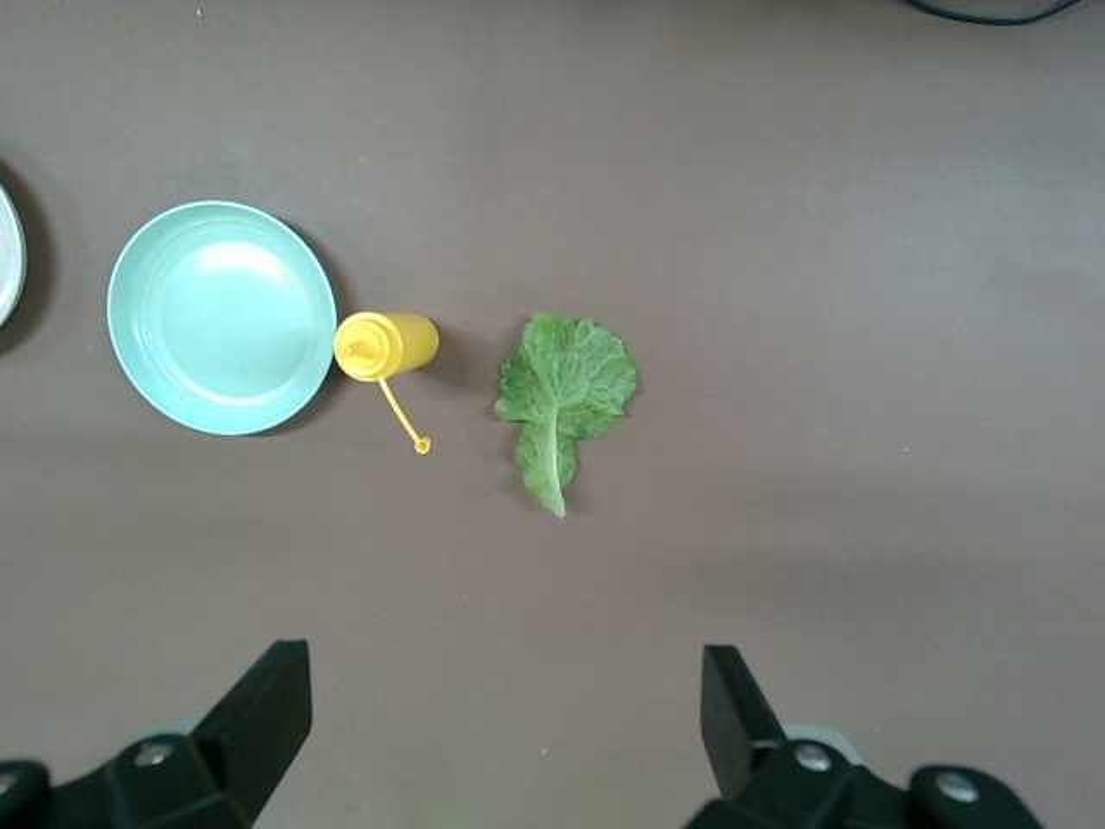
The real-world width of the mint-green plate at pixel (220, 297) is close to 8 in.
